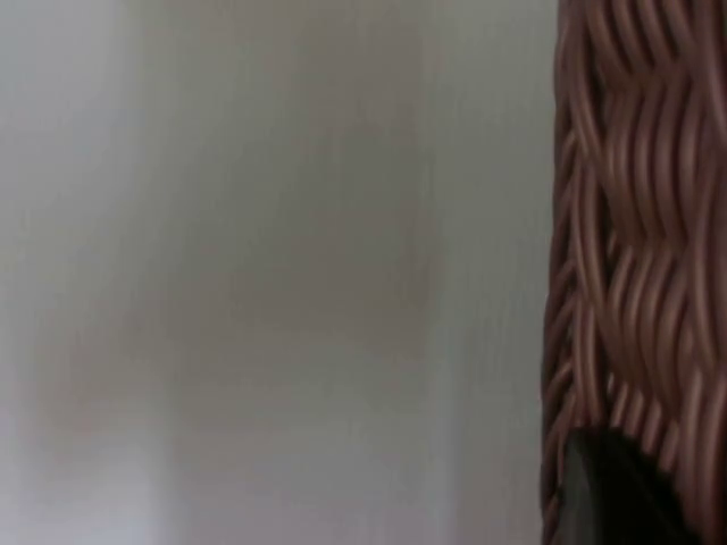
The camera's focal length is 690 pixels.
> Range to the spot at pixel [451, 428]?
about 17.2 cm
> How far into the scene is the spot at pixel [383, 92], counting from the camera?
about 14.8 cm
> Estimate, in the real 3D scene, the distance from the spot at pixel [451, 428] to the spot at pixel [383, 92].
about 8.2 cm
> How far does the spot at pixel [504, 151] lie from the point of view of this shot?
about 16.7 cm
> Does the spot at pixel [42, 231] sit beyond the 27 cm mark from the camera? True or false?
false
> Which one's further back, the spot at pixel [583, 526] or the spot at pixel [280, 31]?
the spot at pixel [280, 31]
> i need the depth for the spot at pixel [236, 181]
about 13.1 cm
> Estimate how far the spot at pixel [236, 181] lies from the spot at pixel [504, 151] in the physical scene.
about 6.9 cm
